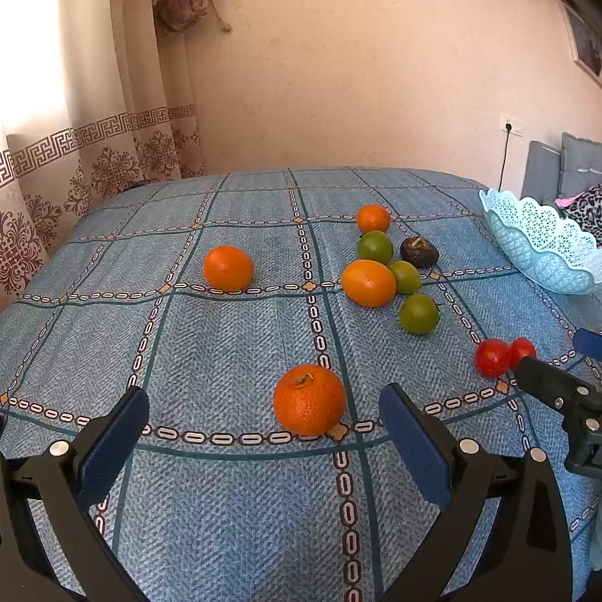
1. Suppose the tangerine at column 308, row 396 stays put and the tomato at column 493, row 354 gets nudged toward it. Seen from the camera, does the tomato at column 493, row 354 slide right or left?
left
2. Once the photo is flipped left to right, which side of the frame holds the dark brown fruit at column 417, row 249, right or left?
left
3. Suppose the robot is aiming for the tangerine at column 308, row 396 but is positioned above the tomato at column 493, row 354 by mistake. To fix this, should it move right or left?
left
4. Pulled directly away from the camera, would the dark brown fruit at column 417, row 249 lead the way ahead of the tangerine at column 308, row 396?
yes
